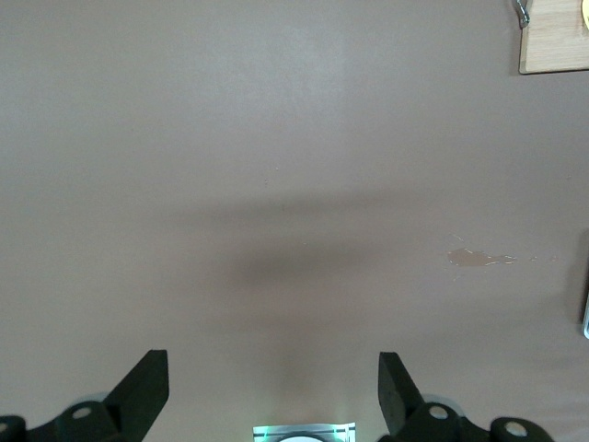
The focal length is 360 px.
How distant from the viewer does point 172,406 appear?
2.130 ft

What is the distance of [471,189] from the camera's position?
0.551 m

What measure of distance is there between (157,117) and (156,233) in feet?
0.582

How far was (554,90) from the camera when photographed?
1.686 ft

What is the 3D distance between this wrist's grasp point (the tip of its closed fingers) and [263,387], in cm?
53.2

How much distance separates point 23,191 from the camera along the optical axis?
0.543 metres

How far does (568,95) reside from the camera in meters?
0.516

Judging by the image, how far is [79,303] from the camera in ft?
1.947

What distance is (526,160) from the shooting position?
54.1 centimetres

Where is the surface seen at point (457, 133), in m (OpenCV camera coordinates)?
(0.239, -0.136, 0.529)

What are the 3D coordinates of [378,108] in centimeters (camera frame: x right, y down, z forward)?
(11.8, -17.0, 51.8)

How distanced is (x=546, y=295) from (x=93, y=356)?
0.789 m

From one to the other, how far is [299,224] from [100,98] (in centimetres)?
34.3

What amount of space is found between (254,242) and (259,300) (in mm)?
102

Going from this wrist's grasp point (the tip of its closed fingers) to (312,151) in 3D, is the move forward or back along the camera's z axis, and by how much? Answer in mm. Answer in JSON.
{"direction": "forward", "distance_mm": 369}

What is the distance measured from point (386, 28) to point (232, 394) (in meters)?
0.647

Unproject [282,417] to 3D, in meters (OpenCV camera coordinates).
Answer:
(-0.028, 0.358, 0.659)

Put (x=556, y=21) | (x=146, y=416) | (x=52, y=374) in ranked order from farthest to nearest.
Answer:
(x=52, y=374), (x=556, y=21), (x=146, y=416)

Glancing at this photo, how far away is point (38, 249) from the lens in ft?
1.863

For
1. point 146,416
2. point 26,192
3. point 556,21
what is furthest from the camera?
point 26,192

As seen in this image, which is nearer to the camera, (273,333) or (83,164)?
(83,164)

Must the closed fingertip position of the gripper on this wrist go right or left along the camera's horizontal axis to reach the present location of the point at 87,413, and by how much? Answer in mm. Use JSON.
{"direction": "left", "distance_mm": 50}

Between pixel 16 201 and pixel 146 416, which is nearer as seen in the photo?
pixel 146 416

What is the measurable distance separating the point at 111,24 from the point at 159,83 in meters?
0.096

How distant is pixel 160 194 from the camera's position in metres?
0.548

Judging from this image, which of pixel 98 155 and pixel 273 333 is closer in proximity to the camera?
pixel 98 155

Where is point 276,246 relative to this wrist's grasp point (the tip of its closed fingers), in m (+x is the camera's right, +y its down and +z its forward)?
(-0.023, -0.028, 0.407)
